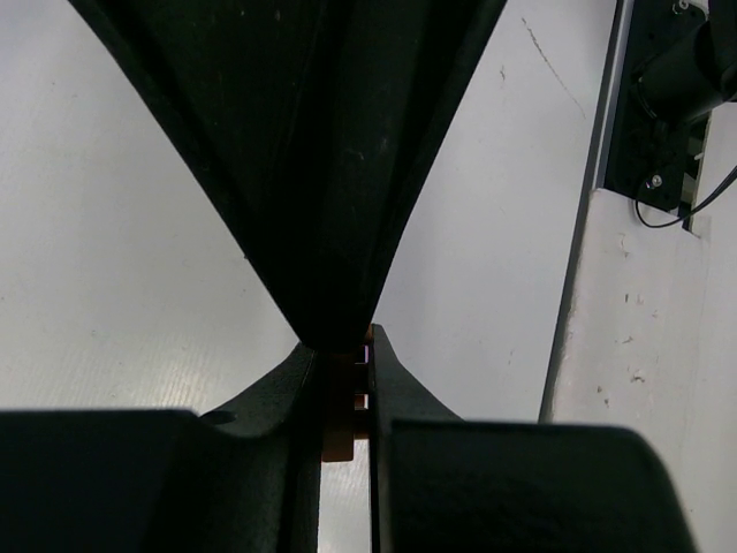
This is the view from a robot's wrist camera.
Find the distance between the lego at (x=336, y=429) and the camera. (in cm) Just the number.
11.7

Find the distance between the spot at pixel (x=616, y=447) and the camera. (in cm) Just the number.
3.3

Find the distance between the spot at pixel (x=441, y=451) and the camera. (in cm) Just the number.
3.3

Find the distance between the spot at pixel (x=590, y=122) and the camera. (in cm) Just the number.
37.8

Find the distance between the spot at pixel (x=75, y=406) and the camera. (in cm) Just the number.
27.2

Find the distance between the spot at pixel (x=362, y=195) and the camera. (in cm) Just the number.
7.9

